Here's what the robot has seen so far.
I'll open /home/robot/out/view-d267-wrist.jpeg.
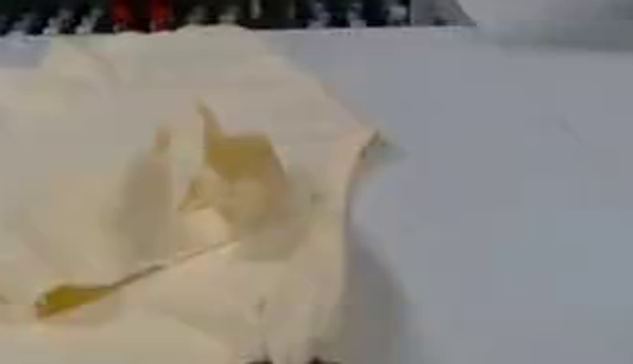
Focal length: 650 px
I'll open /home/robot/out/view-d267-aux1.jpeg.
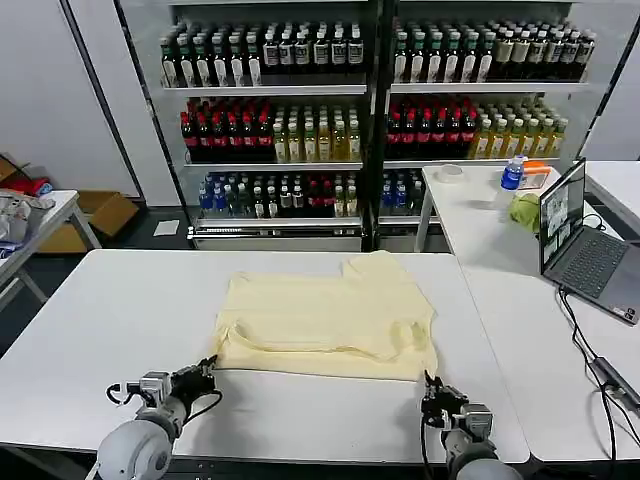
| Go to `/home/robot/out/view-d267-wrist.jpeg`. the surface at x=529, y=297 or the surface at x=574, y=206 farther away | The surface at x=574, y=206. |
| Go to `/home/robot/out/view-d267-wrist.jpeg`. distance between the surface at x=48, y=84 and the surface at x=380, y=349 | 33.3 cm. |
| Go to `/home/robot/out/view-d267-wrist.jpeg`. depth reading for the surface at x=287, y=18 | 121.5 cm. |
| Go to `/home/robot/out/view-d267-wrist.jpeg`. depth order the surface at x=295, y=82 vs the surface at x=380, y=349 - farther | The surface at x=295, y=82. |
